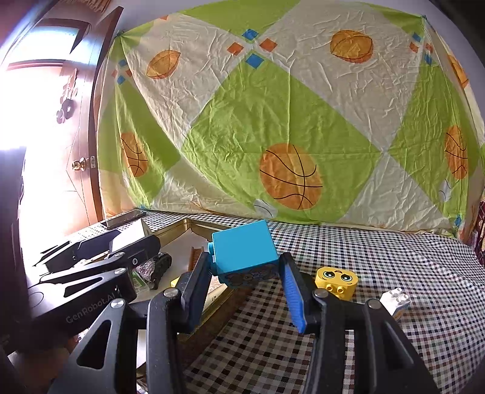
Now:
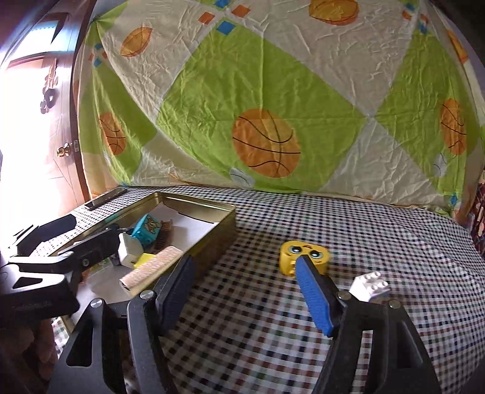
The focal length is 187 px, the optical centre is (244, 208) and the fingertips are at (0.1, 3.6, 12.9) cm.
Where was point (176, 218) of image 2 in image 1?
[206, 245]
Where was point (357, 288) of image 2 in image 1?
[385, 301]
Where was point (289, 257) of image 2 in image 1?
[325, 281]
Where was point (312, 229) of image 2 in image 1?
[336, 257]
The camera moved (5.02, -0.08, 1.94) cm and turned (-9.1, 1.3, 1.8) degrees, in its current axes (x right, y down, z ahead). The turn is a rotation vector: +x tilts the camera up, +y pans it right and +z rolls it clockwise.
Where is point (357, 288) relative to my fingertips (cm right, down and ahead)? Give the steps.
Match in image 1: (385, 301)
Lens distortion: too large to triangulate
Depth ≈ 15.7 cm
Right of the camera ≈ 11.8 cm
Down from the camera ≈ 8.3 cm
From the fingertips = (right, down, depth) - fingertips = (11.8, 8.3, 15.7) - (0.1, 3.6, 12.9) = (11.7, 4.7, 2.8) cm
Between the fingers? no
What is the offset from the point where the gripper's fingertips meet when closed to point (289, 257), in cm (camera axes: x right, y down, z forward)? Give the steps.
Match in image 1: (325, 281)
Lens distortion: too large to triangulate
Depth ≈ 21.1 cm
Right of the camera ≈ 5.4 cm
Down from the camera ≈ 5.8 cm
From the fingertips = (right, down, depth) - fingertips = (5.4, 5.8, 21.1) - (0.1, 3.6, 12.9) = (5.3, 2.2, 8.2) cm
Between the fingers? no
